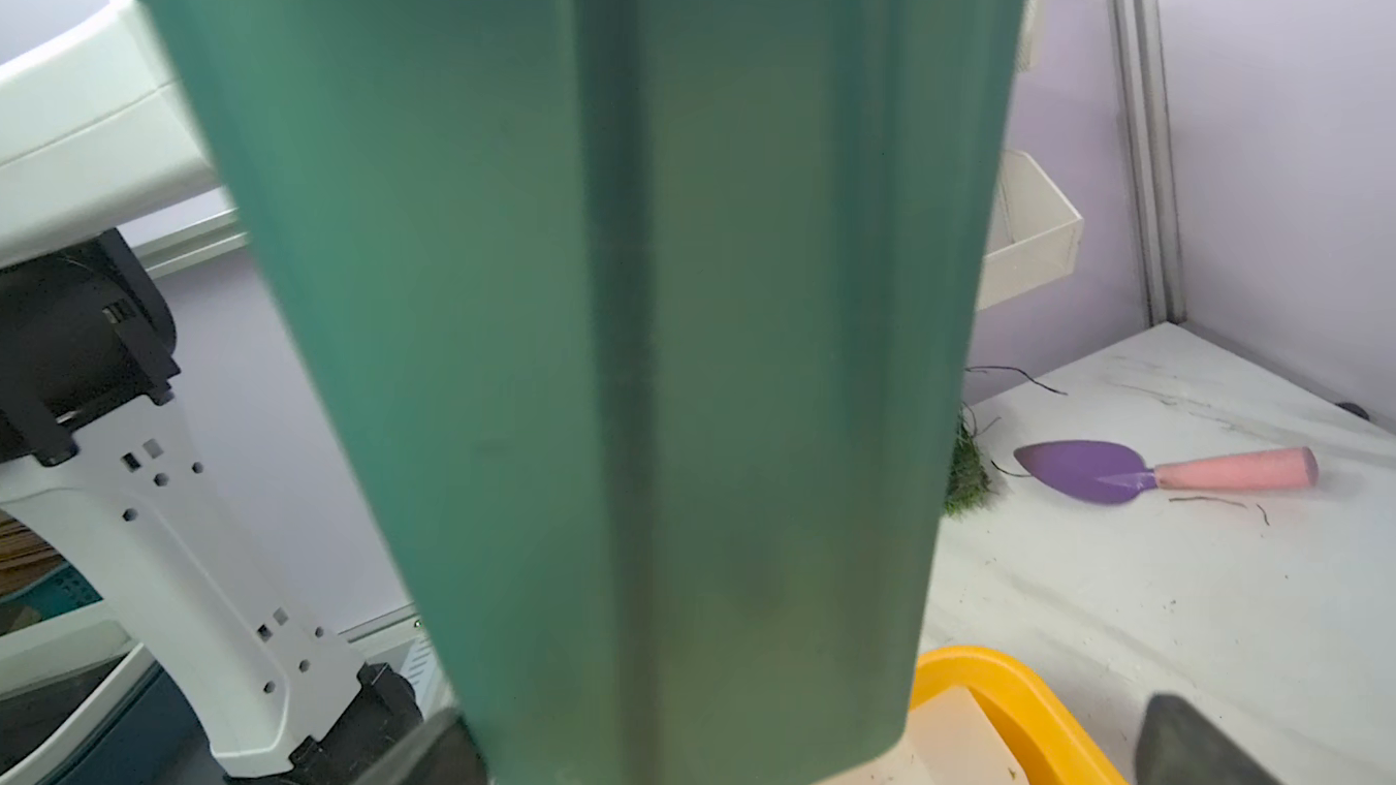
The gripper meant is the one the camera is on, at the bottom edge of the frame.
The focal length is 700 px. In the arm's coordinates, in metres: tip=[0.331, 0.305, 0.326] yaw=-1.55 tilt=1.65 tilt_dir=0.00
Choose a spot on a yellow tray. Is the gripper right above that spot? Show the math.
Yellow tray: pixel (1064, 762)
Going straight down, the gripper lands: below the image
Gap right in the image ≈ 0.064 m
Gap up in the image ≈ 0.171 m
Image right, in the arm's axes = (cos(yaw), sin(yaw)) = (cos(-1.55), sin(-1.55)) = (0.021, -1.000)
Image up, in the arm's axes = (-sin(yaw), cos(yaw)) = (1.000, 0.021)
Move = gap right × image right + gap up × image up = 0.064 × (0.021, -1.000) + 0.171 × (1.000, 0.021) = (0.172, -0.060) m
Target = tip + move = (0.331, 0.305) + (0.172, -0.060) = (0.503, 0.245) m
Distance to move = √(0.172² + (-0.060)²) = 0.182 m
Lined up (within 0.02 m)? 0.182 ≥ 0.02, so no
